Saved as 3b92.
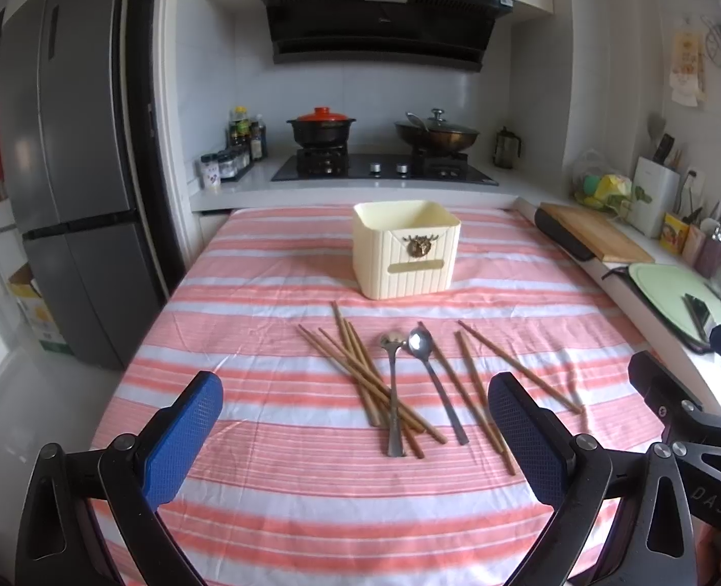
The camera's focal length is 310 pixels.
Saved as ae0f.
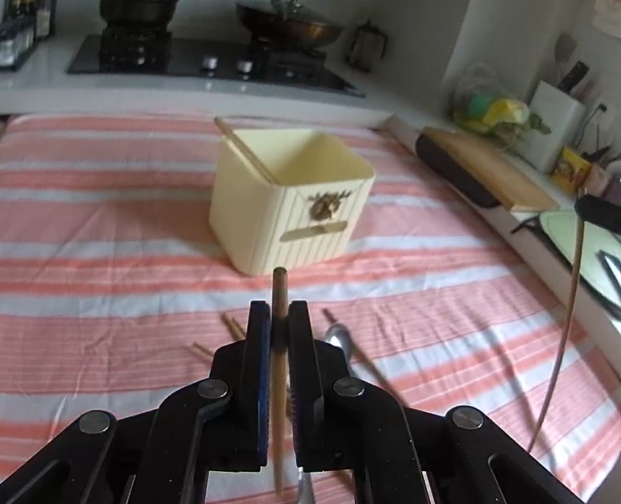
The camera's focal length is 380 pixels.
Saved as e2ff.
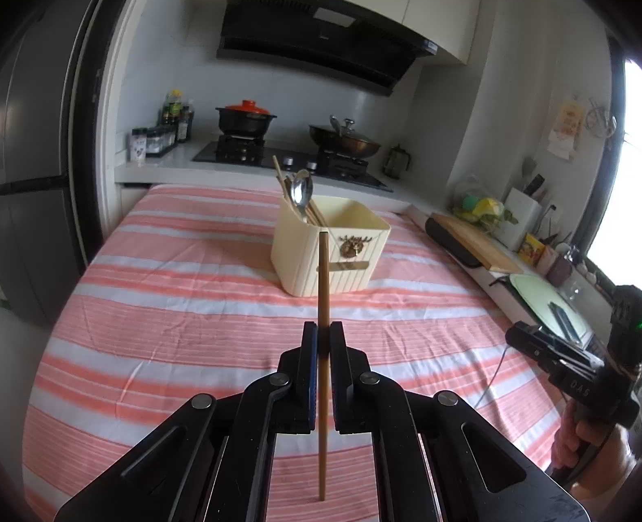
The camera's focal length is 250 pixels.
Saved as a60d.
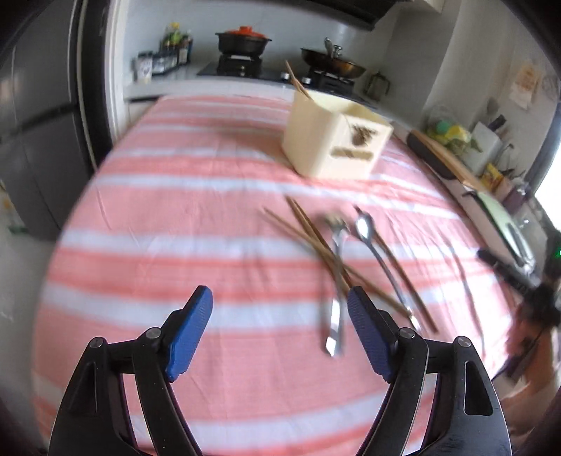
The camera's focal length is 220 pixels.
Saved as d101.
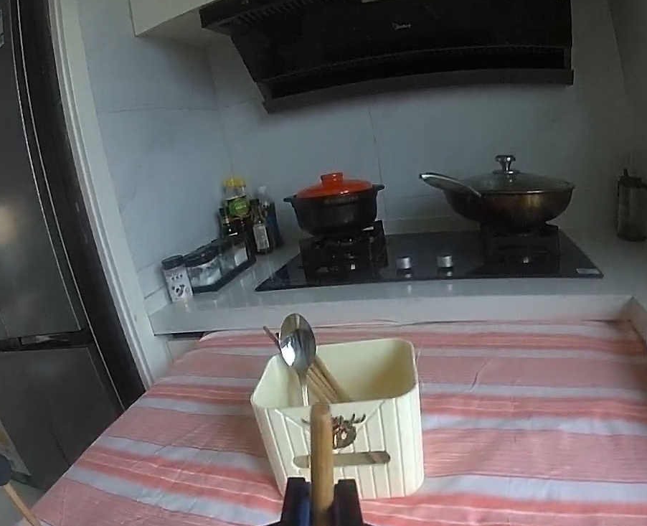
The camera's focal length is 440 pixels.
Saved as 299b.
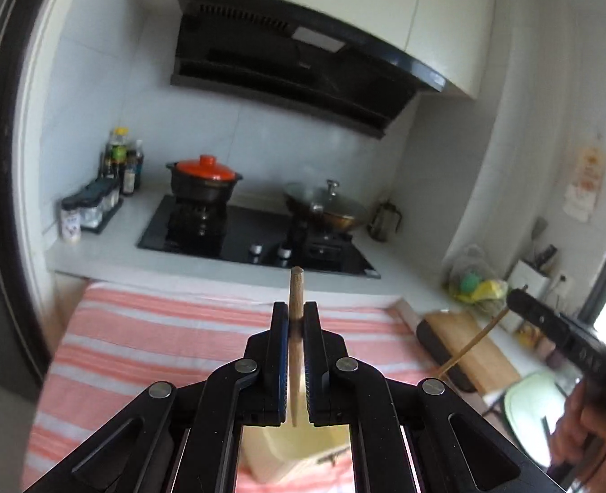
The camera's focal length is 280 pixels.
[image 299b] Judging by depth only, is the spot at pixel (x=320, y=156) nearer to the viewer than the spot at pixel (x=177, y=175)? nope
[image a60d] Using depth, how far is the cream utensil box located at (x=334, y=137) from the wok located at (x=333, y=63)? 69.3 centimeters
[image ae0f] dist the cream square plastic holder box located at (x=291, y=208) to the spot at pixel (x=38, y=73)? 66.4 centimeters
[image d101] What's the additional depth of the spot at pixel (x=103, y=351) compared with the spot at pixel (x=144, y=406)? 32.0 centimeters
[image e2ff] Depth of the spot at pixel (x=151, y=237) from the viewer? 40.1 centimeters
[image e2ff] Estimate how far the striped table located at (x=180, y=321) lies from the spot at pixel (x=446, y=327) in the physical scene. 43.5 centimeters
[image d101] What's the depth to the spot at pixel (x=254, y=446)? 51.9 centimeters
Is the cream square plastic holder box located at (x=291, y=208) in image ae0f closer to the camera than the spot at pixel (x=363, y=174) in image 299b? yep
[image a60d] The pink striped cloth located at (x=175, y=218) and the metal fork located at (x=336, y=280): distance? 20.4 centimeters
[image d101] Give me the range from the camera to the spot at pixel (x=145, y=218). 102.0 centimeters
